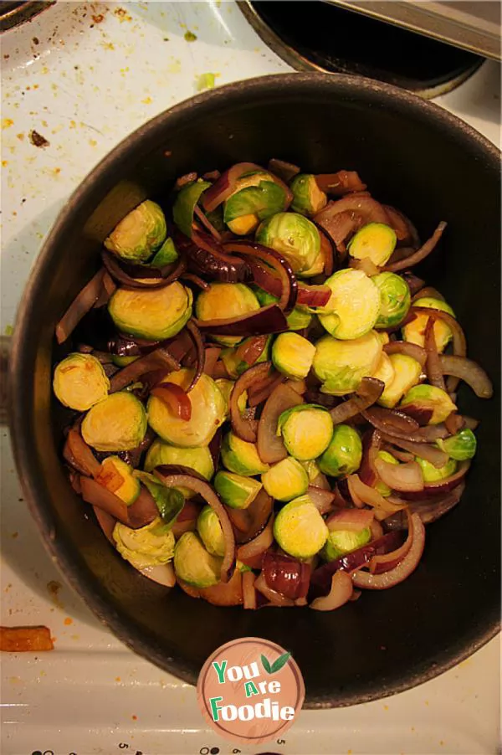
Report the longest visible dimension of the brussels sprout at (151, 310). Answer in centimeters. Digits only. 3.7
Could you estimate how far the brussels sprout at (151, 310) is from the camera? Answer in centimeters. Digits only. 40.8
